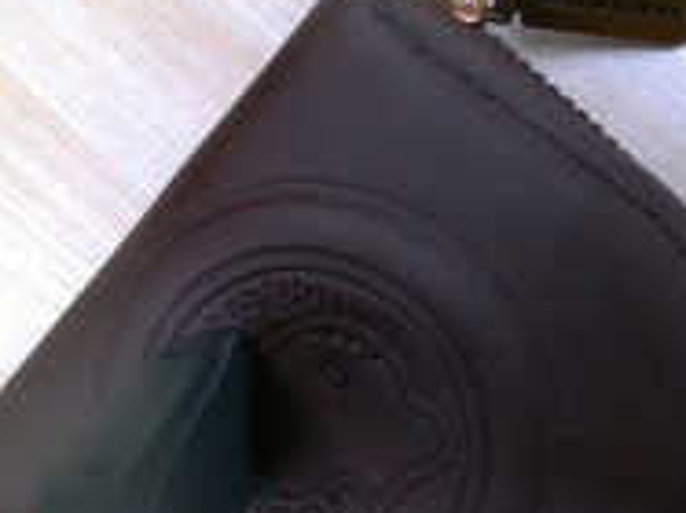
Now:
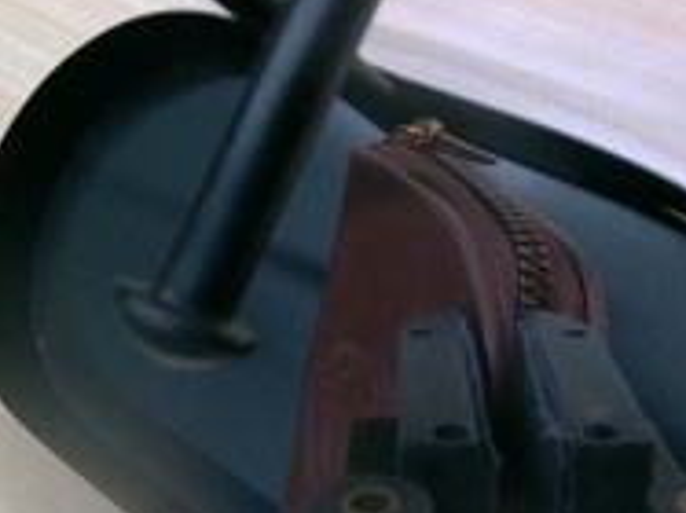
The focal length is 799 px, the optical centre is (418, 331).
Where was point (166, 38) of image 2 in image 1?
out of view
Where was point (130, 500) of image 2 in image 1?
out of view
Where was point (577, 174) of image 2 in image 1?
out of view
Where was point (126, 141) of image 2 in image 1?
out of view
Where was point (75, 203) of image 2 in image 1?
out of view
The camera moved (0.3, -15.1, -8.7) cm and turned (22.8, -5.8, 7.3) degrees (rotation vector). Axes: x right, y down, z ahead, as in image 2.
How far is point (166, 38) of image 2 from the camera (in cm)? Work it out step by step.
Match in image 1: out of view, so can't triangulate
Estimated depth ≈ 28.4 cm
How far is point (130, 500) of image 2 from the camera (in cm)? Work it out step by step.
Match in image 1: out of view, so can't triangulate
Estimated depth ≈ 26.6 cm
